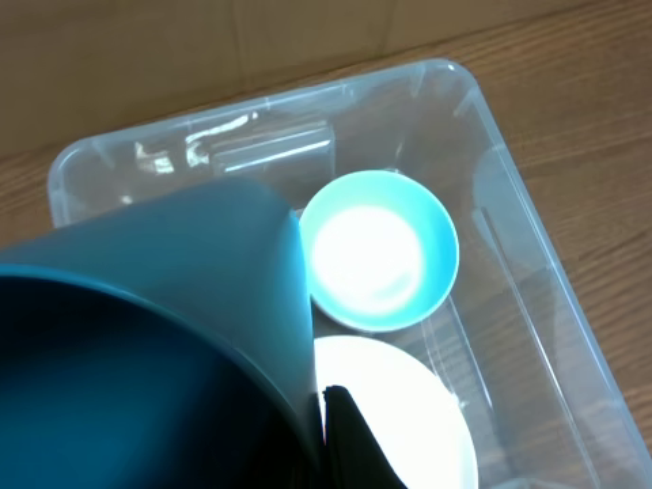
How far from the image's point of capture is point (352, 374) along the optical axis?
336mm

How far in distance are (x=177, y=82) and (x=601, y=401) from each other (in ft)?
1.291

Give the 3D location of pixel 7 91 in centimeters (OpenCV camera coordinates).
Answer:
(-24.2, -11.6, 32.8)

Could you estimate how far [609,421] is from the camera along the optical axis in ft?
0.815

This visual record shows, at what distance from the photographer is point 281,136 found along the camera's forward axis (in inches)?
11.85

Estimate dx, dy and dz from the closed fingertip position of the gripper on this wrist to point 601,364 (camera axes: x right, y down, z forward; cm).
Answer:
(15.7, 3.4, 15.3)

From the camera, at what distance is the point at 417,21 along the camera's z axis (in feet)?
1.393

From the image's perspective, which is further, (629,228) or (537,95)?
(537,95)

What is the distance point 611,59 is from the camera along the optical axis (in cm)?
47.8

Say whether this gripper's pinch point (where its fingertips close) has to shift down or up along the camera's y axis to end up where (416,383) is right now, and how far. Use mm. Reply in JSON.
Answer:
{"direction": "down", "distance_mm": 71}

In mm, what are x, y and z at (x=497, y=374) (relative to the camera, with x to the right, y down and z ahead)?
(139, 105, 358)

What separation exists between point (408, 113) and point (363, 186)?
0.211ft

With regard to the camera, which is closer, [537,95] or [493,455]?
[493,455]

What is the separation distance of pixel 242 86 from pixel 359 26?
0.122m

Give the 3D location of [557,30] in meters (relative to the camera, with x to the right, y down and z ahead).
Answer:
(0.254, -0.235, 0.485)

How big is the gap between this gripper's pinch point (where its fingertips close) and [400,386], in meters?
0.257

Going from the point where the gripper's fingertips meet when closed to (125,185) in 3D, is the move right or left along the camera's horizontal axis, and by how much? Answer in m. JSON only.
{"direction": "left", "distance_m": 0.132}

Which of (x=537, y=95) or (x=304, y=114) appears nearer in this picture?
(x=304, y=114)

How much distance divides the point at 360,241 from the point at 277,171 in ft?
0.292

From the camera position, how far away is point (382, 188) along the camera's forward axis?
1.153ft

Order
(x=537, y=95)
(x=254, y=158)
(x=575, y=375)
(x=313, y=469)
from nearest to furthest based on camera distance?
(x=313, y=469) → (x=575, y=375) → (x=254, y=158) → (x=537, y=95)

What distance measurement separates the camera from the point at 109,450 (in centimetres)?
13.0

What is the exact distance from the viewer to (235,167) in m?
0.316

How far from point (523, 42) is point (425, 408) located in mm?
396

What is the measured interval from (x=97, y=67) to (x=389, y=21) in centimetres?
25.7

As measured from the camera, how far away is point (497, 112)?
450 millimetres

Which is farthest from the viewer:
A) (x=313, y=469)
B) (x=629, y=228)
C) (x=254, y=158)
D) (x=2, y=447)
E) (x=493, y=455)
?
(x=629, y=228)
